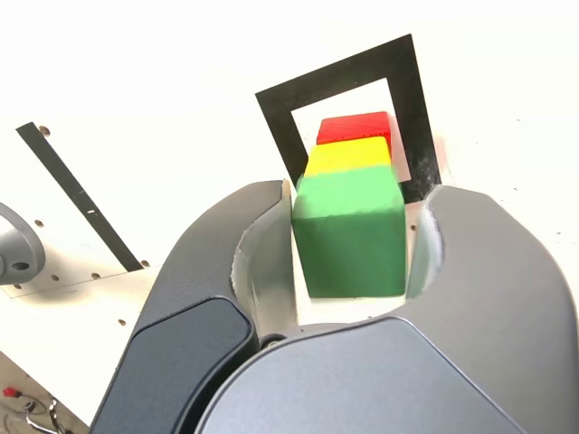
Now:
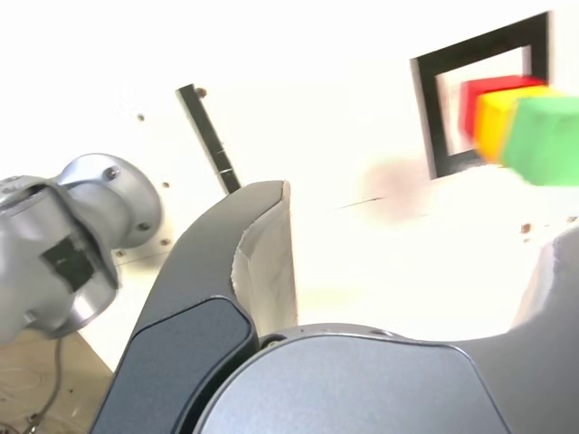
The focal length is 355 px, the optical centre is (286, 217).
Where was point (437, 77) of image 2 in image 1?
[294, 113]
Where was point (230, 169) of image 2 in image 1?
[96, 209]
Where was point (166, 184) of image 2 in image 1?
[39, 223]
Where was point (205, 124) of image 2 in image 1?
[57, 163]
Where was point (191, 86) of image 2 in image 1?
[31, 124]
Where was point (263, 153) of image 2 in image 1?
[124, 194]
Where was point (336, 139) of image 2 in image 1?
[195, 182]
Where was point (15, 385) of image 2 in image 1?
hidden
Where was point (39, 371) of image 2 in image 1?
hidden
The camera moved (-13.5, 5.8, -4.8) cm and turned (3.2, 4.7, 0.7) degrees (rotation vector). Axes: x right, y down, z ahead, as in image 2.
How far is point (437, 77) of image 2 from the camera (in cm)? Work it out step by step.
Match in image 1: (294, 113)
Lens distortion: small
Corrected for the turn = (294, 113) rotated by (-3.2, -4.7, -0.7) degrees = (264, 134)
Shift in x = 264 - 437 = -173 px
Pixels from centre = 264 - 286 = -22 px
Depth = (focal length · move right - pixels from centre · move ahead) / shift = (355 · (-13.5) - (-22) · (-4.8)) / (-173) = (-4792.5 - 105.6) / (-173) = -4898.1 / (-173) = 28.3 cm
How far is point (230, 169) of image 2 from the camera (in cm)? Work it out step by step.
Match in image 1: (96, 209)
Lens distortion: small
Corrected for the turn = (96, 209) rotated by (-3.2, -4.7, -0.7) degrees = (57, 232)
Shift in x = 57 - 230 = -173 px
Pixels from centre = 57 - 286 = -229 px
Depth = (focal length · move right - pixels from centre · move ahead) / shift = (355 · (-13.5) - (-229) · (-4.8)) / (-173) = (-4792.5 - 1099.2) / (-173) = -5891.7 / (-173) = 34.1 cm
